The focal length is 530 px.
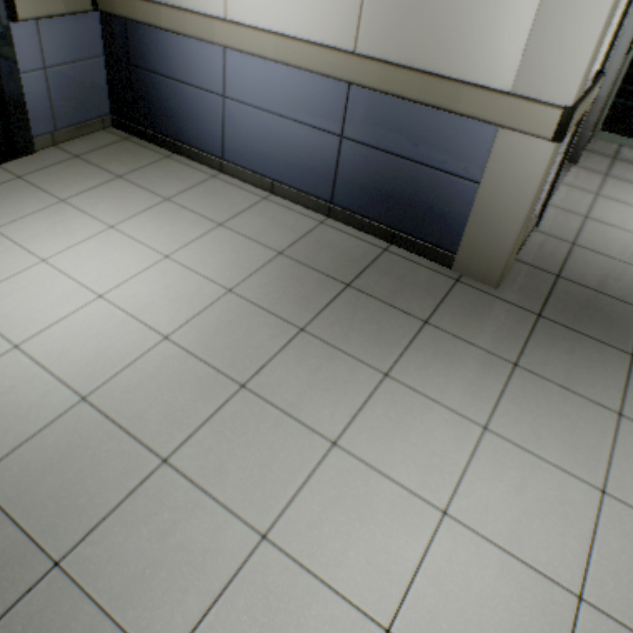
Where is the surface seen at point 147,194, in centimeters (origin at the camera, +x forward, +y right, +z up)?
(373, -123, 89)

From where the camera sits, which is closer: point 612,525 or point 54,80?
point 612,525

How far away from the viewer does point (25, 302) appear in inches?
108

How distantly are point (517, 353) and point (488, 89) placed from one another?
4.59 feet

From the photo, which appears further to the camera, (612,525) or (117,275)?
(117,275)

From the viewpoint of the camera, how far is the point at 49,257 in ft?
10.0

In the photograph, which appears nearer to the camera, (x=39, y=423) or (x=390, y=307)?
(x=39, y=423)

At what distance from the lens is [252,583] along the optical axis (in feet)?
6.24

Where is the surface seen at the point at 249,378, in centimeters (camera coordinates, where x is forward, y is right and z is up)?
(257, -33, -29)

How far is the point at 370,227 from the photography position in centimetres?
361

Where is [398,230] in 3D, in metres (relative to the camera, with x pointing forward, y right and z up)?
(3.53, 0.54, 0.58)

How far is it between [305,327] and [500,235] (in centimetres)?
128

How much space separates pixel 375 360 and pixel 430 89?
4.96ft

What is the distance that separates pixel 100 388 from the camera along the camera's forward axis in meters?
2.41

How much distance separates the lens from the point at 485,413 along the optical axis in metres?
2.60

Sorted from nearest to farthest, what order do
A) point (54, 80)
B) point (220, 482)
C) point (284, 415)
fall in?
point (220, 482)
point (284, 415)
point (54, 80)

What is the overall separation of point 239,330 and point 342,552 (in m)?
1.20

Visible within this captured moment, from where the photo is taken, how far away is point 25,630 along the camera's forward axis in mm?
1708

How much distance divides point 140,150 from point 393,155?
2209mm

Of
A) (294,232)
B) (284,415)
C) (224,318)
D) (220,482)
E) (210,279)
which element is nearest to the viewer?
(220,482)

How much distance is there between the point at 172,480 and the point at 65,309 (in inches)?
46.9

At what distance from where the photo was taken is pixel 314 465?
2.27 meters

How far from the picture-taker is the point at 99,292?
288 cm
